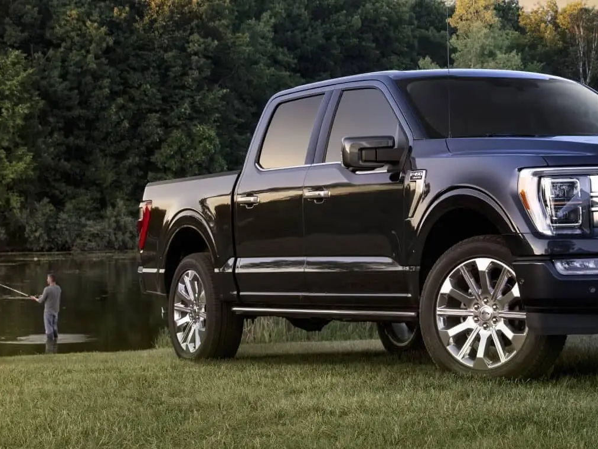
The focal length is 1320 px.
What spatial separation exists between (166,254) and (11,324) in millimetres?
19602

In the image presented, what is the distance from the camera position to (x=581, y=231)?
7.42 meters

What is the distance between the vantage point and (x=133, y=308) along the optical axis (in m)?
34.1

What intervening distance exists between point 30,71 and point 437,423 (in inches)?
2318

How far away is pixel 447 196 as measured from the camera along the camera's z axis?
26.5 ft

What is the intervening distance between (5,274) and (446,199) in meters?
41.4

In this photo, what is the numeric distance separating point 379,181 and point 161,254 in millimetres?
3442

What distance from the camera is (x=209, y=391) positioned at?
827cm

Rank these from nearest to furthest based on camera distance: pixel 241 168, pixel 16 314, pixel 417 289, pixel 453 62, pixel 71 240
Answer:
1. pixel 417 289
2. pixel 241 168
3. pixel 16 314
4. pixel 71 240
5. pixel 453 62

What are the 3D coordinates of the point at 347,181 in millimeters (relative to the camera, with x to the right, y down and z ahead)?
(334, -295, 8971)

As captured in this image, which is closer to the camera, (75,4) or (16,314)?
(16,314)

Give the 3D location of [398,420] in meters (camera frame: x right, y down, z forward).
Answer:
(0.50, 0.98, 6.56)

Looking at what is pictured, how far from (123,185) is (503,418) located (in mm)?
63234

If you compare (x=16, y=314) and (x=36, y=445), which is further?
(x=16, y=314)

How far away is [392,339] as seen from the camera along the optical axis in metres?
11.6

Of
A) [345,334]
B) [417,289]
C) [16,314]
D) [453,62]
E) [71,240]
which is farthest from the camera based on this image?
[453,62]

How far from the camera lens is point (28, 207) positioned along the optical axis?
6603 cm

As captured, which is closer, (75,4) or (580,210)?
(580,210)

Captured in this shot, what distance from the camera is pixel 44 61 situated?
216 ft

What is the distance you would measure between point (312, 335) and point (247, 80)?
56426 mm

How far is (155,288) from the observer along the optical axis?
463 inches

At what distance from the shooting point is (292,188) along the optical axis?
9.61 meters

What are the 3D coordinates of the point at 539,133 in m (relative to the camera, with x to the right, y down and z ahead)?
(1.61, -0.61, 8.76)
